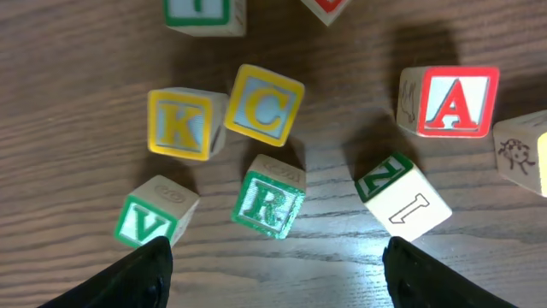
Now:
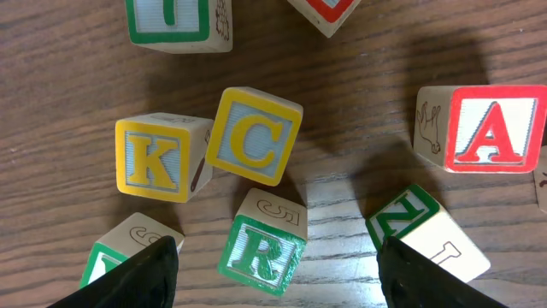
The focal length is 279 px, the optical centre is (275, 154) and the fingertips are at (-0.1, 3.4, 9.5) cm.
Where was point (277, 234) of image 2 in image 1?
[281, 187]
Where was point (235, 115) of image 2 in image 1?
[249, 87]
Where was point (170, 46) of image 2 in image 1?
[196, 29]
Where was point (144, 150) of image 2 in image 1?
[173, 115]
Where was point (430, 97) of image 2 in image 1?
[409, 76]
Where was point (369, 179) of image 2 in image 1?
[359, 147]
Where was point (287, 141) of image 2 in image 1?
[292, 110]
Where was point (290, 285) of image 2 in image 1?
[289, 236]
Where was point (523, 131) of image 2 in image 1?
[479, 103]
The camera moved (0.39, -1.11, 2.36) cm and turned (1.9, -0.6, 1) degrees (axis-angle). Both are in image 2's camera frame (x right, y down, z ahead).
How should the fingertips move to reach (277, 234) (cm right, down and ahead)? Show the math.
In image 1: (281, 187)
Lens distortion: small
Without the rotation = (281, 187) rotated by (-1.9, 0.6, -1) degrees = (285, 196)
Parallax in y = 196 - 234 = -38 px
Pixels from centre = 196 - 154 = 42 px
Depth = (focal length × move down - pixels from centre × move ahead) / parallax = (279 × (-1.11) - 42 × 2.36) / (-38) = (-309.69 - 99.12) / (-38) = -408.81 / (-38) = 10.8 cm
Right of the camera = (x - centre x) × depth / focal length = (277 - 275) × 10.8 / 279 = 0.1 cm
Down from the camera = (y - centre y) × depth / focal length = (234 - 154) × 10.8 / 279 = 3.1 cm
Offset = (right, down, depth) - fingertips = (0.1, 3.1, 10.8) - (-0.1, 3.4, 9.5) = (0.2, -0.3, 1.3) cm
If I closed now, would that point be between the fingertips? maybe
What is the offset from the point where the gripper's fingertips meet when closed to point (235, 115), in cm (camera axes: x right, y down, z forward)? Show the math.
In image 1: (249, 87)
Lens distortion: small
Without the rotation = (249, 87) rotated by (-1.9, 0.6, -1) degrees = (251, 97)
Parallax in y = 97 - 115 = -18 px
Pixels from centre = 97 - 154 = -57 px
Depth = (focal length × move down - pixels from centre × move ahead) / parallax = (279 × (-1.11) - (-57) × 2.36) / (-18) = (-309.69 - (-134.52)) / (-18) = -175.17 / (-18) = 9.7 cm
Right of the camera = (x - centre x) × depth / focal length = (235 - 275) × 9.7 / 279 = -1.4 cm
Down from the camera = (y - centre y) × depth / focal length = (115 - 154) × 9.7 / 279 = -1.4 cm
Offset = (right, down, depth) - fingertips = (-1.4, -1.4, 9.7) - (-0.1, 3.4, 9.5) = (-1.3, -4.8, 0.2) cm
If I closed now, would that point be between the fingertips? no
